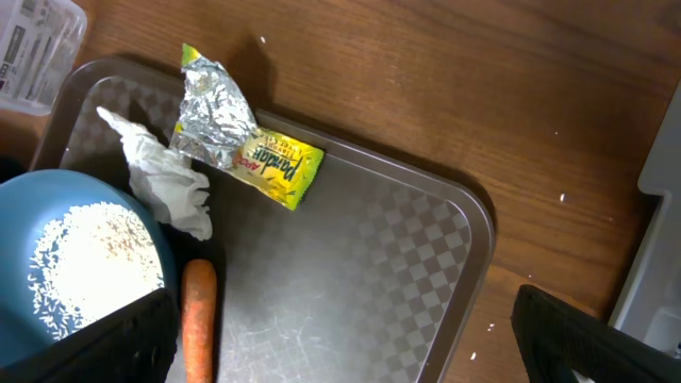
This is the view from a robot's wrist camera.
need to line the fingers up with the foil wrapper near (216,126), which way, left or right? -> left
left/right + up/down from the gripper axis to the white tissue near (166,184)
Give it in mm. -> left: 145 millimeters, down: 45 millimeters
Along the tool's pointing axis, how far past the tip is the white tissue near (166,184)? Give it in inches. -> around 7.6 inches
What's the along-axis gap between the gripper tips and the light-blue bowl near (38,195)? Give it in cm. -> around 19.8 centimeters
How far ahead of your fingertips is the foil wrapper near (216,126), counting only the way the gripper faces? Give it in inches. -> around 8.4 inches
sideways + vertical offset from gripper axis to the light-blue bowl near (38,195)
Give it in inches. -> left: 10.4 inches, down: 2.3 inches
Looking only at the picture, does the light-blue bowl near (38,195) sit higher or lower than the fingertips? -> higher
